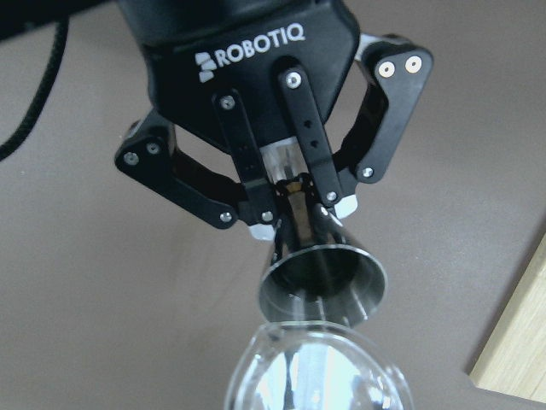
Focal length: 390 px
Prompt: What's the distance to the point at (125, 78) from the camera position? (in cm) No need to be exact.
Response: roughly 33cm

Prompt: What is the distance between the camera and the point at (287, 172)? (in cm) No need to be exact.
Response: roughly 19cm

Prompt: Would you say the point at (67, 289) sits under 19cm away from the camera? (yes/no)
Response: no

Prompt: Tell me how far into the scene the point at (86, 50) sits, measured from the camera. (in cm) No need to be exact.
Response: roughly 32cm

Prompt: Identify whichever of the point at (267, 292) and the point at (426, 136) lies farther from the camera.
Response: the point at (426, 136)

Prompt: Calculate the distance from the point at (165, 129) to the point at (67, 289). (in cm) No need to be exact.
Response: roughly 31cm

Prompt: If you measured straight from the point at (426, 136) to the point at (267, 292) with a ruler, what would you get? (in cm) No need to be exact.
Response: roughly 26cm

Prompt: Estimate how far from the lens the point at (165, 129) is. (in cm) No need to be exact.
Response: roughly 16cm

